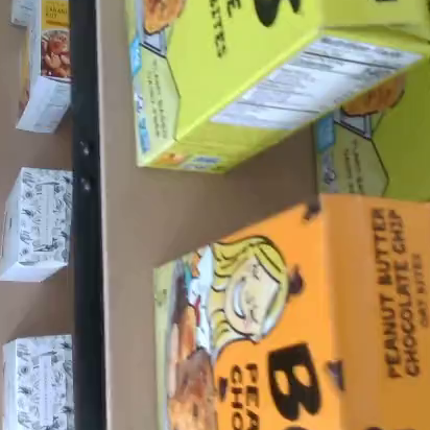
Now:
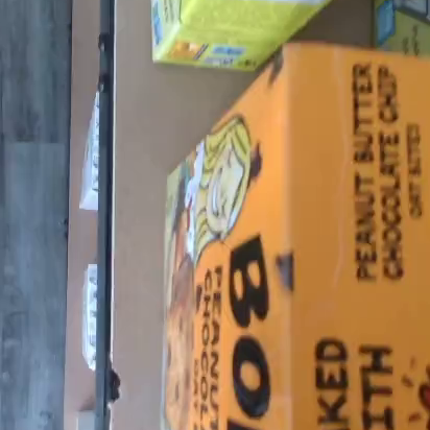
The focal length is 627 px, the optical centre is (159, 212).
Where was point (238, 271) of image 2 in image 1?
[280, 371]
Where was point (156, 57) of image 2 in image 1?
[141, 163]
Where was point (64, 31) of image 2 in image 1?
out of view
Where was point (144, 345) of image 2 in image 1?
[140, 429]
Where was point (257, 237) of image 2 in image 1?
[303, 345]
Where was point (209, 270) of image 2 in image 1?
[237, 366]
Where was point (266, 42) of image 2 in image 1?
[240, 154]
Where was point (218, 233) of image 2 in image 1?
[248, 334]
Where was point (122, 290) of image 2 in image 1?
[118, 377]
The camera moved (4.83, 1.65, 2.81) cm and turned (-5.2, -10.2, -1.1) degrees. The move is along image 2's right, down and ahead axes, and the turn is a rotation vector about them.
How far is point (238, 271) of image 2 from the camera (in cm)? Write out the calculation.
Match in image 1: (280, 371)
Lens distortion: small
Corrected for the turn = (280, 371) rotated by (5.2, 10.2, 1.1) degrees = (395, 321)
Disparity in x = 395 − 238 = 157 px
Pixels from centre = 395 − 159 = 236 px
Depth = (focal length × move right − pixels from centre × move ahead) ÷ disparity = (627 × 4.83 − 236 × 2.81) ÷ 157 = (3028.41 − 663.16) ÷ 157 = 2365.25 ÷ 157 = 15.1 cm
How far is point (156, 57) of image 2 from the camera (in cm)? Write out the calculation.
Match in image 1: (141, 163)
Lens distortion: small
Corrected for the turn = (141, 163) rotated by (5.2, 10.2, 1.1) degrees = (255, 105)
Disparity in x = 255 − 156 = 99 px
Pixels from centre = 255 − 159 = 96 px
Depth = (focal length × move right − pixels from centre × move ahead) ÷ disparity = (627 × 4.83 − 96 × 2.81) ÷ 99 = (3028.41 − 269.76) ÷ 99 = 2758.65 ÷ 99 = 27.9 cm
